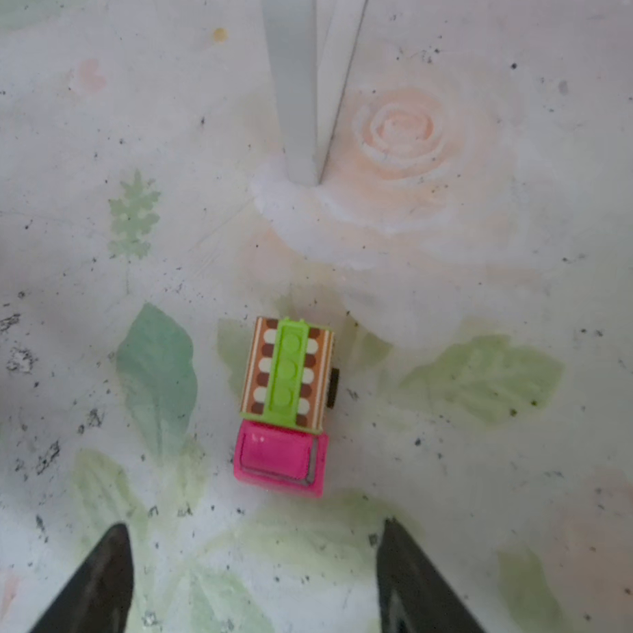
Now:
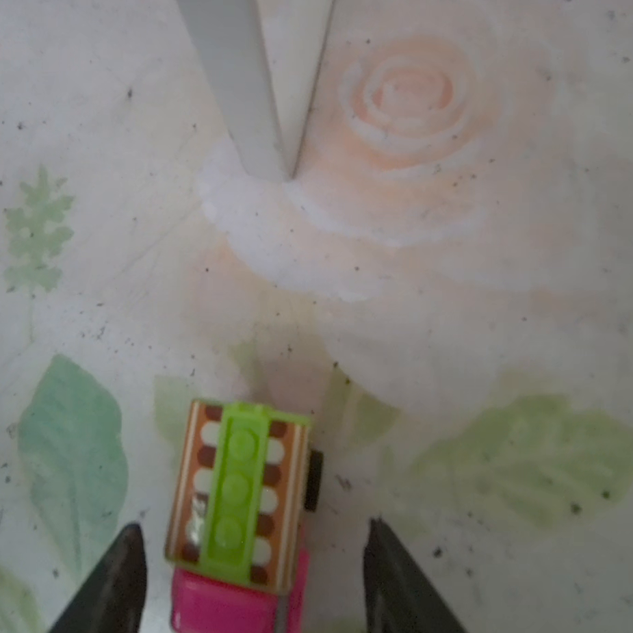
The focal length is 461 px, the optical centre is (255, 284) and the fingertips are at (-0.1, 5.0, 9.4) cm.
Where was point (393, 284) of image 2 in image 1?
[389, 258]
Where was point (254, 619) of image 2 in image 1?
[296, 452]
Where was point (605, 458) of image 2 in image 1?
[534, 378]
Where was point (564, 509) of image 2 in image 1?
[505, 412]
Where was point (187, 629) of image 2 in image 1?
[250, 463]
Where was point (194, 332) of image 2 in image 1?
[247, 289]
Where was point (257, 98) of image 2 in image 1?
[307, 125]
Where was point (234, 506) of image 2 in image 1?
[285, 380]
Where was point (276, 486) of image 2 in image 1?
[312, 367]
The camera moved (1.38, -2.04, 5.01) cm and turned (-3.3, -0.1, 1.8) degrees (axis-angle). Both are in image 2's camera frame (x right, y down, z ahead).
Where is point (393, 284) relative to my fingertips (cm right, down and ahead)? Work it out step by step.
Match in image 1: (389, 258)
Lens distortion: small
Corrected for the turn = (389, 258) rotated by (3.3, 0.1, -1.8) degrees = (389, 227)
Shift in y = 227 - 284 = -57 px
Pixels from centre = 227 - 284 = -57 px
Depth = (focal length * move down - pixels from centre * move ahead) / shift = (461 * (-2.04) - (-57) * 5.01) / (-57) = (-940.44 - (-285.57)) / (-57) = -654.87 / (-57) = 11.5 cm
Right of the camera = (x - centre x) * depth / focal length = (393 - 255) * 11.5 / 461 = 3.4 cm
Down from the camera = (y - centre y) * depth / focal length = (284 - 284) * 11.5 / 461 = 0.0 cm
Offset = (right, down, depth) - fingertips = (3.4, 0.0, 11.5) - (-0.1, 5.0, 9.4) = (3.5, -5.0, 2.1) cm
Between the fingers? no
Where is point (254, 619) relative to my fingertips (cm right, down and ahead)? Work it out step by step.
Match in image 1: (296, 452)
Lens distortion: small
Corrected for the turn = (296, 452) rotated by (3.3, 0.1, -1.8) degrees = (301, 421)
Shift in y = 421 - 619 = -198 px
Pixels from centre = 421 - 284 = 137 px
Depth = (focal length * move down - pixels from centre * move ahead) / shift = (461 * (-2.04) - 137 * 5.01) / (-198) = (-940.44 - 686.37) / (-198) = -1626.81 / (-198) = 8.2 cm
Right of the camera ≈ 0.0 cm
Down from the camera ≈ 5.6 cm
Offset = (right, down, depth) - fingertips = (0.0, 5.6, 8.2) - (-0.1, 5.0, 9.4) = (0.1, 0.6, -1.2) cm
Between the fingers? yes
